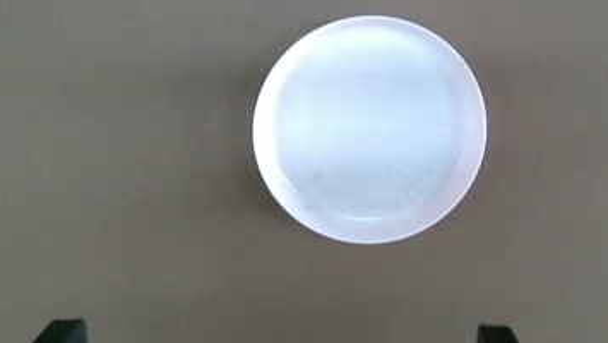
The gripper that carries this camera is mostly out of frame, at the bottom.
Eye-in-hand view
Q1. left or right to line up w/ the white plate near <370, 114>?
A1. Right.

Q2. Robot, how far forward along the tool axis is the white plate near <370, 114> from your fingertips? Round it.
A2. 38 cm.

